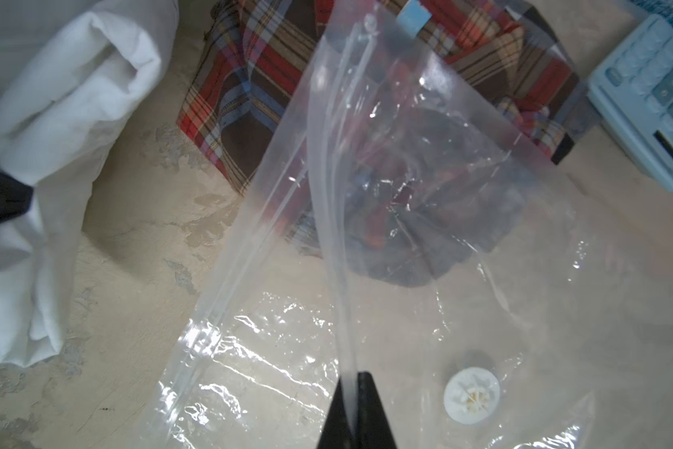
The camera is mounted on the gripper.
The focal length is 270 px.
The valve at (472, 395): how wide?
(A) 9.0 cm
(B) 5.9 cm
(B)
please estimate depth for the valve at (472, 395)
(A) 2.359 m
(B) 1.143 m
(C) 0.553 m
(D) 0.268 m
(D)
